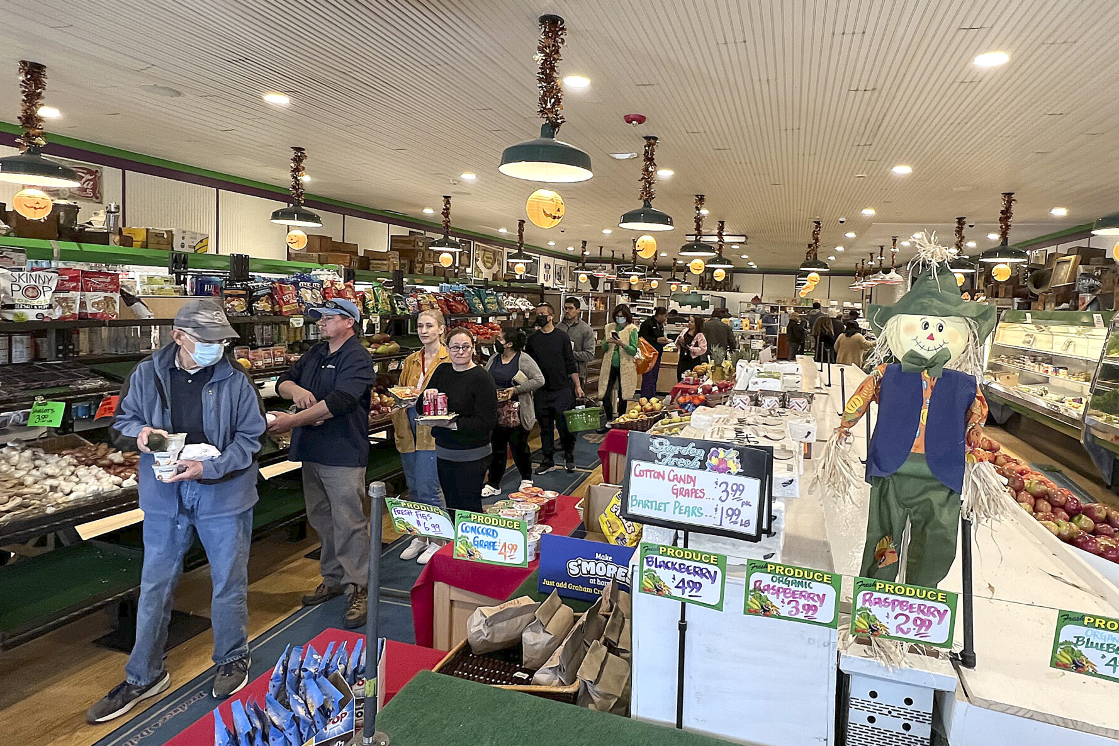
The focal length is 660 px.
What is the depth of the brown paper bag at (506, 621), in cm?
226.4
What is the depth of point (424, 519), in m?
1.717
